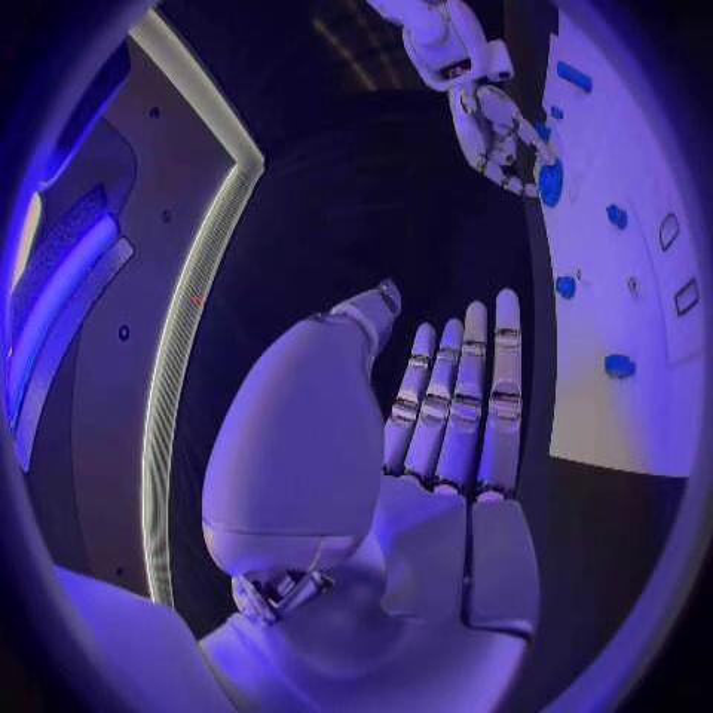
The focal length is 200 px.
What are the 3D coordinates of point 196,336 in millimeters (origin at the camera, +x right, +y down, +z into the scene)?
(-984, -100, 978)

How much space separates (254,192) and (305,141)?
19.26 inches

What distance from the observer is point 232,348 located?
81.4cm

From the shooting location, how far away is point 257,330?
2.552ft

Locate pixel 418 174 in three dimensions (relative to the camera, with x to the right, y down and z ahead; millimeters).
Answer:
(241, -607, 687)

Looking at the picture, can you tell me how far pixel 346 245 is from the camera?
2.375 feet

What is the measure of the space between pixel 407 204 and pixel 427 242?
18.5 centimetres

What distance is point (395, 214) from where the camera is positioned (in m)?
0.677

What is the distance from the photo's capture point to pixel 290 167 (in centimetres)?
109.8

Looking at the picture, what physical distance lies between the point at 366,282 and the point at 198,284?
110.6 centimetres

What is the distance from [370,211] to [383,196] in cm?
8.1

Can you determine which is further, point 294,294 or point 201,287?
point 201,287

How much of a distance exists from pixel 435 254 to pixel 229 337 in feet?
3.003

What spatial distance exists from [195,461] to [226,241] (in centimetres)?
113.1

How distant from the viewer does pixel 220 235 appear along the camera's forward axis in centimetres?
110.4

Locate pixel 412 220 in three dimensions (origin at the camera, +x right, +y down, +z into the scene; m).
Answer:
(0.185, -0.389, 0.642)

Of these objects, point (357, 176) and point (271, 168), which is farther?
point (271, 168)

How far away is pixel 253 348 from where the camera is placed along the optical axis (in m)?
0.762

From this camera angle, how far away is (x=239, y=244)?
104.9 centimetres

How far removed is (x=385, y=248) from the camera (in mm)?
655

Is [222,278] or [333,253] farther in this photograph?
[222,278]
